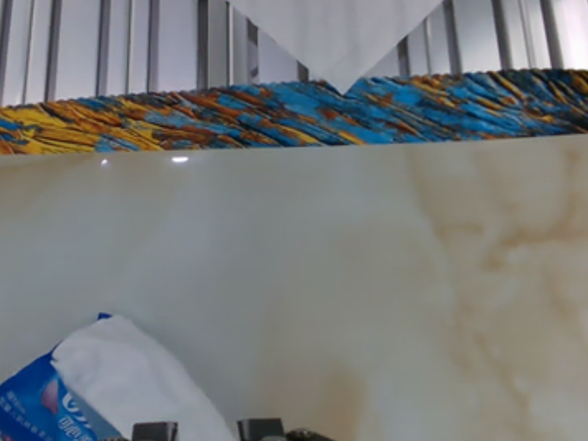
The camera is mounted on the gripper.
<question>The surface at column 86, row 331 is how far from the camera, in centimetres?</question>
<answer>About 44.9 cm</answer>
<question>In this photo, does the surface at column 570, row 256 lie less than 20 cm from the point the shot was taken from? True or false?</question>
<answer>False</answer>
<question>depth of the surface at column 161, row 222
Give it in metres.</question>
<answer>About 0.531 m</answer>
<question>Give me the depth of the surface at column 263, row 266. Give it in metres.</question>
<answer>About 0.526 m</answer>
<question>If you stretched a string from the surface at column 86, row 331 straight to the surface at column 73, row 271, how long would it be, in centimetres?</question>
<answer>About 7.5 cm</answer>
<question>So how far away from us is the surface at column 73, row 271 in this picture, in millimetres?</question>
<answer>About 511 mm</answer>
